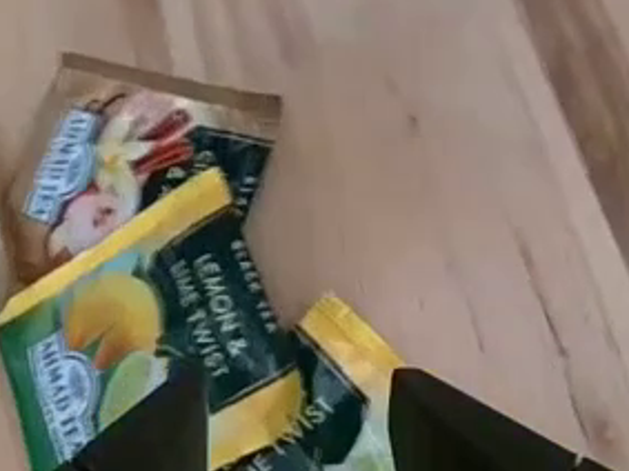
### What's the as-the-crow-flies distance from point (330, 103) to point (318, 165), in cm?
1.7 centimeters

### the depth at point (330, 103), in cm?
18.3 centimeters

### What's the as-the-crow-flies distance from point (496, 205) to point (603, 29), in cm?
4.7 centimeters

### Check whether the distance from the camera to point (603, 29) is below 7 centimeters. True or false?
false

